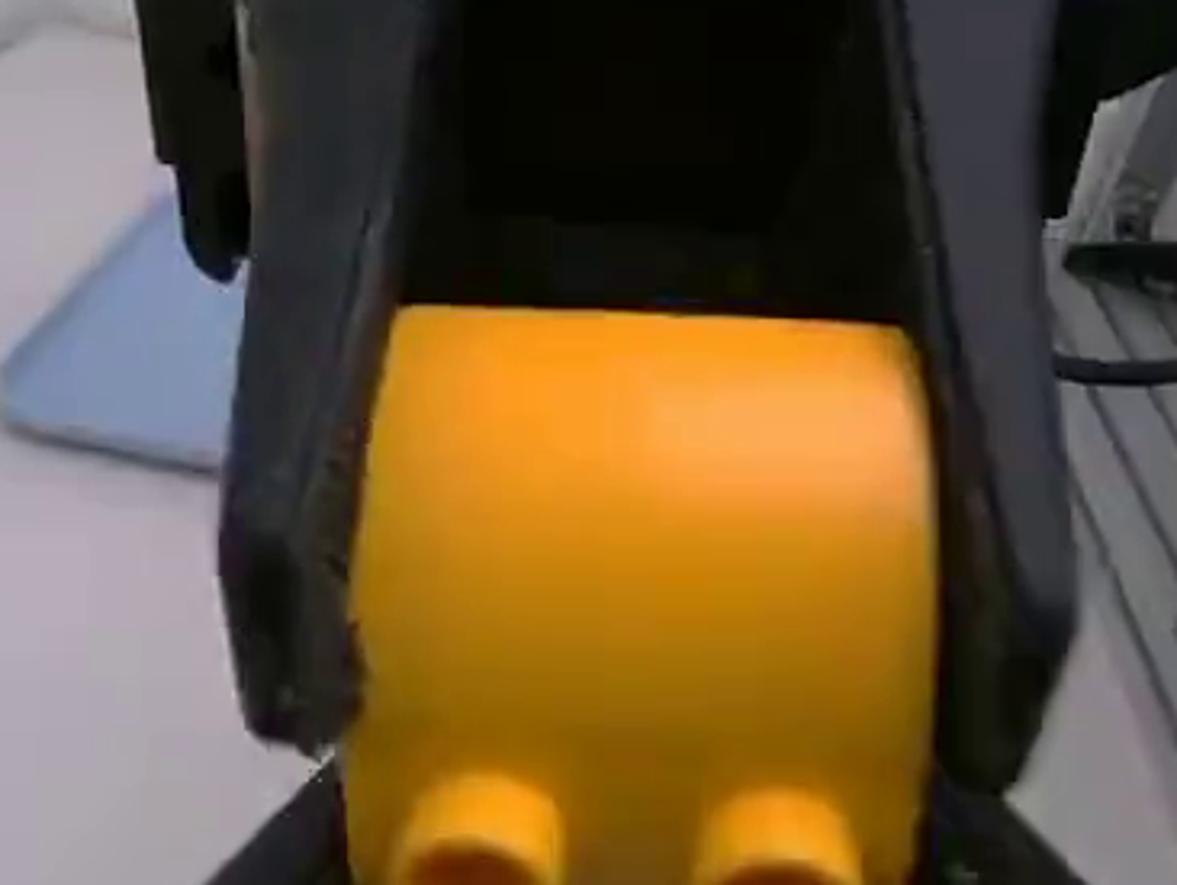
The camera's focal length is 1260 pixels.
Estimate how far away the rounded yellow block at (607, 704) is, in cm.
6.6
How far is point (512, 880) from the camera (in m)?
0.07
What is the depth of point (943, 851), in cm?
7.2
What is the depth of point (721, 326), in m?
0.07
